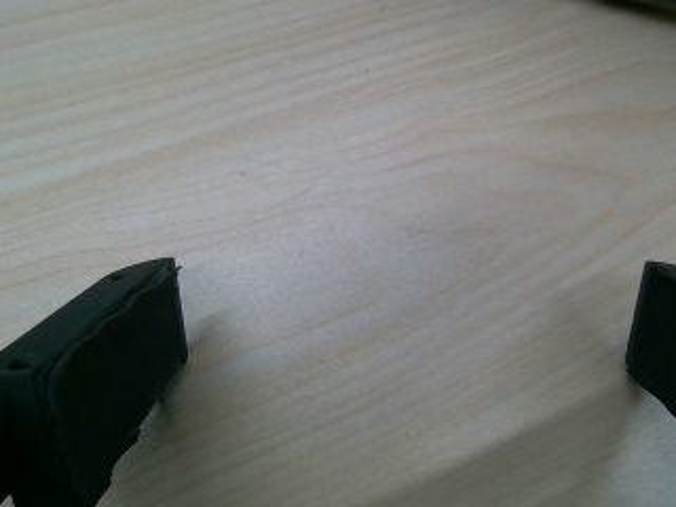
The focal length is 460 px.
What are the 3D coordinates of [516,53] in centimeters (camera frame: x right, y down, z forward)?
(5.3, -6.0, 13.4)

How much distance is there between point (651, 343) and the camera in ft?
0.25

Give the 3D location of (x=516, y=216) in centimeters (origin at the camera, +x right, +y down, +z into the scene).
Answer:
(4.4, -0.9, 11.1)

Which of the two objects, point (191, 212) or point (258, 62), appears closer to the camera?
point (191, 212)

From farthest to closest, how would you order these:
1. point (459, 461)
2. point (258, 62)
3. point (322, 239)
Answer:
1. point (258, 62)
2. point (322, 239)
3. point (459, 461)

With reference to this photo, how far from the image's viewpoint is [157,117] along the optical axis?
0.13 metres

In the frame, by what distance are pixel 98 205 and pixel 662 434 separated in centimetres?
13.7

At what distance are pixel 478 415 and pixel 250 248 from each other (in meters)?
0.06

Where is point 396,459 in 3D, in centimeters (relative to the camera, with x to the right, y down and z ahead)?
(1.1, 4.1, 8.9)

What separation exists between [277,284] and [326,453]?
0.04m

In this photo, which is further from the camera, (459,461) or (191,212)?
(191,212)

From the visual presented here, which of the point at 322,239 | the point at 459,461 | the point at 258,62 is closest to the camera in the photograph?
the point at 459,461

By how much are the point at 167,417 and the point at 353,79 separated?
0.10 meters

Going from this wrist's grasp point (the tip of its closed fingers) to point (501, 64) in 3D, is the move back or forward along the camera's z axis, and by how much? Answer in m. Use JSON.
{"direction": "forward", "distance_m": 0.019}

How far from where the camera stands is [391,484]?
0.287 feet

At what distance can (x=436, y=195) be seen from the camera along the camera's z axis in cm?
11.4

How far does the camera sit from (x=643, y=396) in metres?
0.09

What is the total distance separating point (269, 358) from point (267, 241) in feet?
0.09

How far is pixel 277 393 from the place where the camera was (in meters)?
0.10

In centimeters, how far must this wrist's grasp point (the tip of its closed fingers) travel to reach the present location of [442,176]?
3.0

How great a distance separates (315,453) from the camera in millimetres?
91

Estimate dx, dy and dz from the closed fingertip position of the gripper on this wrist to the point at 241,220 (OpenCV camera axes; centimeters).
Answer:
(-3.9, -1.6, 0.0)

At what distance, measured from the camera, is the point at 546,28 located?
5.42 inches

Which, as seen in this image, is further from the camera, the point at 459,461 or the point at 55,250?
the point at 55,250

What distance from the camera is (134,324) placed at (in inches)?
2.84

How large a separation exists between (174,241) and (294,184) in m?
0.03

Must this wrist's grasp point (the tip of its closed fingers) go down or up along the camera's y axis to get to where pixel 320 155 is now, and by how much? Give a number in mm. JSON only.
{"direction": "up", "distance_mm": 33}
